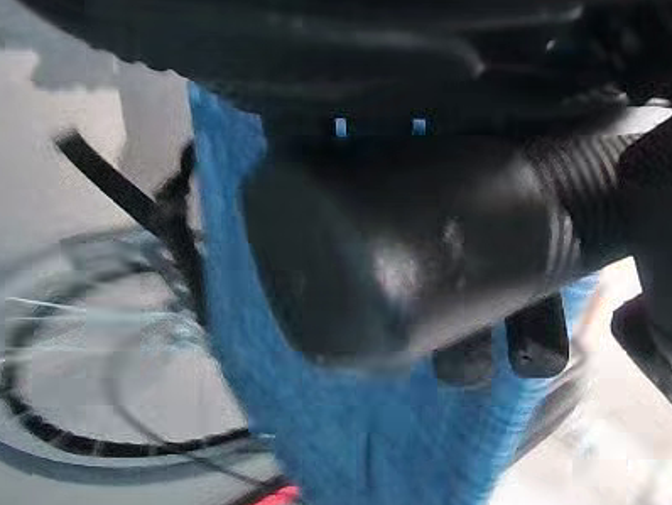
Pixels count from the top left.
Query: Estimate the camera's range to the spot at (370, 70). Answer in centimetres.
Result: 6.6 centimetres.
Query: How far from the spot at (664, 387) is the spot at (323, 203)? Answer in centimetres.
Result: 7.8 centimetres.
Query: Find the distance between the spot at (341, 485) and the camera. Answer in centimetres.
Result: 34.6 centimetres.
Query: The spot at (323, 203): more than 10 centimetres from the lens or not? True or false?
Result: False.
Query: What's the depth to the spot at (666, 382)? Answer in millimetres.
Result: 91 millimetres.
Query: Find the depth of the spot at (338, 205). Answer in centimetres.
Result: 7.3 centimetres.
